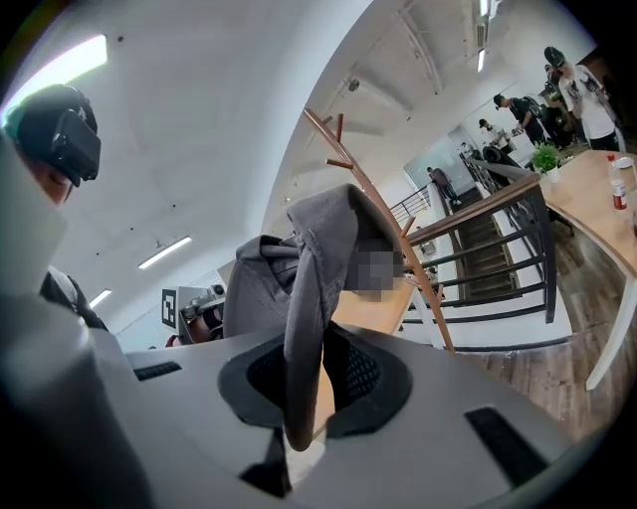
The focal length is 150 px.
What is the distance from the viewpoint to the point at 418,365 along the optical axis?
0.05 metres

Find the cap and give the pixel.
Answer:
[314, 288]

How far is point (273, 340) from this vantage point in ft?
0.25

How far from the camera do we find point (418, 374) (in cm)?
4.7
